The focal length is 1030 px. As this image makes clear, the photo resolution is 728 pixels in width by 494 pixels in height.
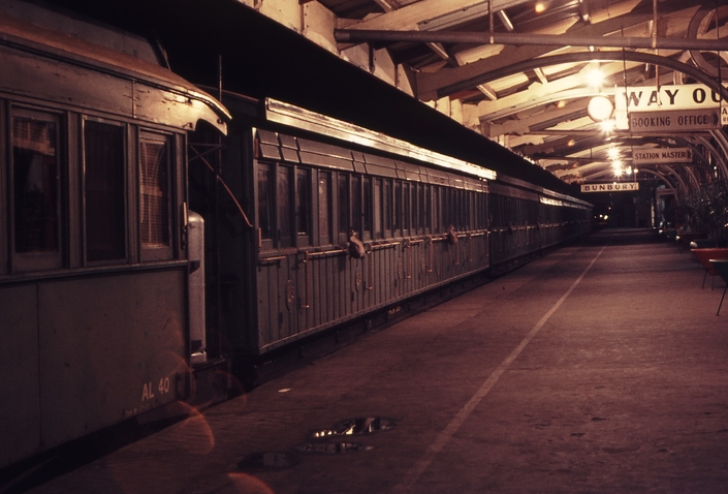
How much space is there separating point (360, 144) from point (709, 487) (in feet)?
29.1

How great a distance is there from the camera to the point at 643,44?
1306cm

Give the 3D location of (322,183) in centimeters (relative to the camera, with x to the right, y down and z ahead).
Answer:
(-50, -77, 1253)

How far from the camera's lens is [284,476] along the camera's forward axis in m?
6.43

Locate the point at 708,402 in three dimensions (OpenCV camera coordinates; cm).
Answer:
(279, 126, 831)

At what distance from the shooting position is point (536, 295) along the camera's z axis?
68.7 ft

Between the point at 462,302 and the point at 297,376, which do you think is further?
the point at 462,302

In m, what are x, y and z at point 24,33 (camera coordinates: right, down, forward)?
(-1.93, -1.21, 5.90)

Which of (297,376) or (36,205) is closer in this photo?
(36,205)

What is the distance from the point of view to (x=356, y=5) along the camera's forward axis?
14225 mm

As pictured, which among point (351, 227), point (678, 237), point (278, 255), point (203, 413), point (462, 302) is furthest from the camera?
point (678, 237)

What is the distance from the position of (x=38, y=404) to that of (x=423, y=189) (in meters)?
13.9

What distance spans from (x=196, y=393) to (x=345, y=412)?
124 centimetres

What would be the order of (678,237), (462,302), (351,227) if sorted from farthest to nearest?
1. (678,237)
2. (462,302)
3. (351,227)

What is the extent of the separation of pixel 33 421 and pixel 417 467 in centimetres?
234

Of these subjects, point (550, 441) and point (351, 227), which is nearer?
point (550, 441)

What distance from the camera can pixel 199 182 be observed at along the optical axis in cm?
997

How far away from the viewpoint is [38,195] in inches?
236

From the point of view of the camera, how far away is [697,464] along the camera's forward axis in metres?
6.28

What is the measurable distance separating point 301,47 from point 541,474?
8.72 meters

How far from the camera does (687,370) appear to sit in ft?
32.9

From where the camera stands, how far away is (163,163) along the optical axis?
7601mm

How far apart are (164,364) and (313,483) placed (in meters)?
1.74
